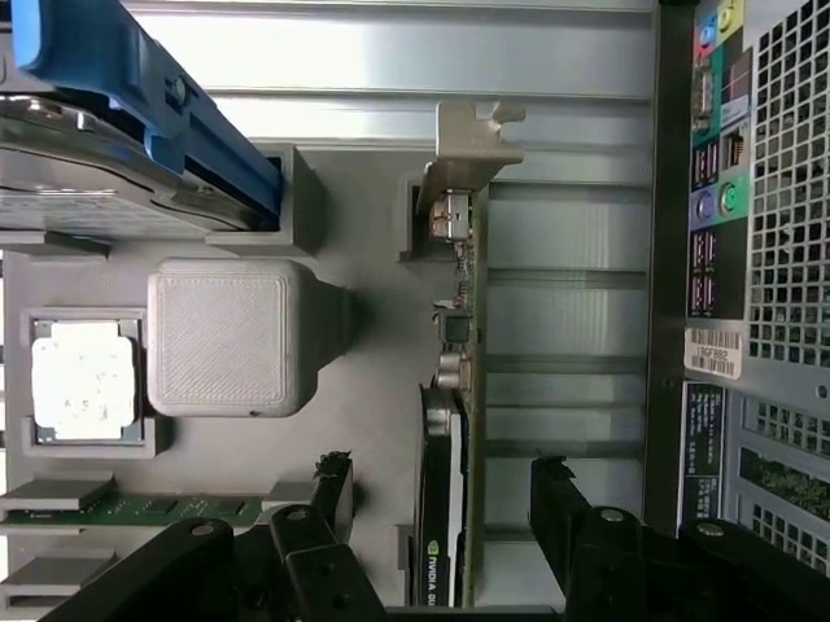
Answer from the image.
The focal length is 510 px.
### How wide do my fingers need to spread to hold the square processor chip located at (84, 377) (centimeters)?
4 cm.

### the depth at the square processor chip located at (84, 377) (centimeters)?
21 cm.

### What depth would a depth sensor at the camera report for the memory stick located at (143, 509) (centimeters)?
21 cm.

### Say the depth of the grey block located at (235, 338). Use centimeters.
9 cm.

